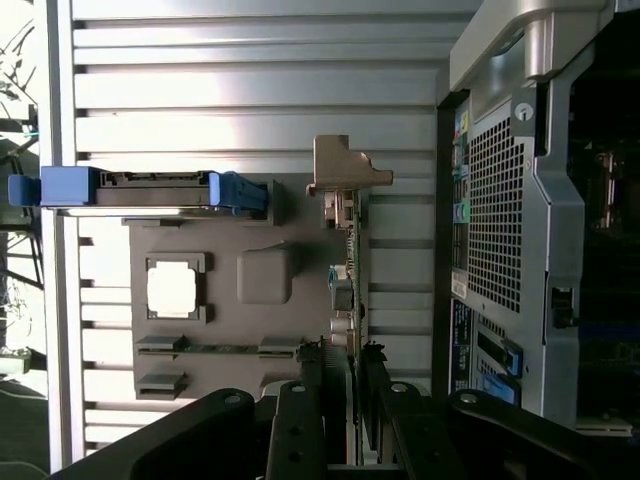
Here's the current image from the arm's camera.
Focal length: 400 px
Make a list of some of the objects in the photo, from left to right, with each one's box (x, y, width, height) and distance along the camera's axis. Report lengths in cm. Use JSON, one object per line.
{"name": "white square processor chip", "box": [147, 261, 50, 57], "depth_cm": 34.8}
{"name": "silver computer case", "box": [439, 0, 181, 427], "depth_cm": 20.6}

